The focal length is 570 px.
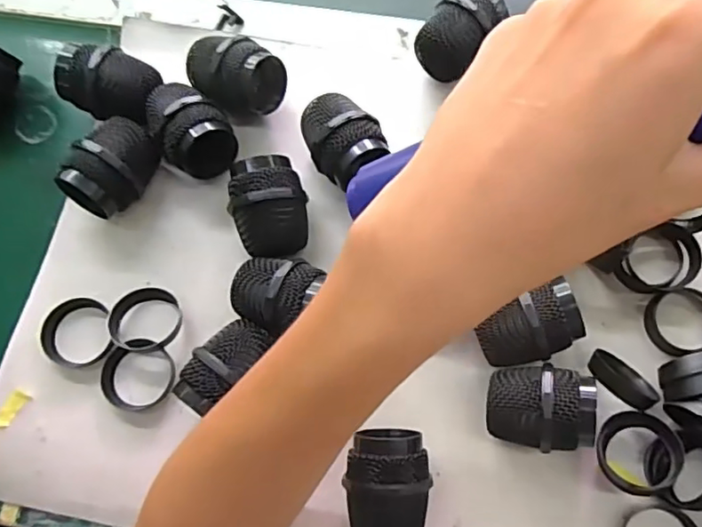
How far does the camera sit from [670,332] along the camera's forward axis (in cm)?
33.6

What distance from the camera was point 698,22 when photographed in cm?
13.3

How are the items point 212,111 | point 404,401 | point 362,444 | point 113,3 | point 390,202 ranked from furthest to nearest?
1. point 113,3
2. point 212,111
3. point 404,401
4. point 362,444
5. point 390,202

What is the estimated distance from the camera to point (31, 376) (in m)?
0.375

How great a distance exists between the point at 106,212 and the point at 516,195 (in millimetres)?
309

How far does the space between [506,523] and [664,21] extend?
28.5 centimetres

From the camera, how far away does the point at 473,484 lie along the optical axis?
0.332 meters

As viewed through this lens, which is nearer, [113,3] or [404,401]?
[404,401]

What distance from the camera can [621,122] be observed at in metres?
0.140

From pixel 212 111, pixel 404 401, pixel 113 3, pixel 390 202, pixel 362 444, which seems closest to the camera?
pixel 390 202

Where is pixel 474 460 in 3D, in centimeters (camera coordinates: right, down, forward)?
(7.6, 12.0, 33.6)

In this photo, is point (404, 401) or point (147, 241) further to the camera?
point (147, 241)

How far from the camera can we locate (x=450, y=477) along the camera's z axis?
335mm

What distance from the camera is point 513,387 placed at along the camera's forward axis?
0.307m

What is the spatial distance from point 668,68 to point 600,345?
24.3 centimetres

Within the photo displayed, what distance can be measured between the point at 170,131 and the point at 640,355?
1.064 ft

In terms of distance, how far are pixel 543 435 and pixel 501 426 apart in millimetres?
24

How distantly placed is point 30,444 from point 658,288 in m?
0.401

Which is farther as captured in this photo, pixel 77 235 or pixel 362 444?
pixel 77 235

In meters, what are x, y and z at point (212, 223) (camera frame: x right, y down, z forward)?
(-0.092, -0.026, 0.397)

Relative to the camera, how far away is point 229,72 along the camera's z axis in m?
0.376

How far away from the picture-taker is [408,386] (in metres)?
0.350

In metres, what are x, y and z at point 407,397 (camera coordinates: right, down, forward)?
(0.036, 0.084, 0.349)
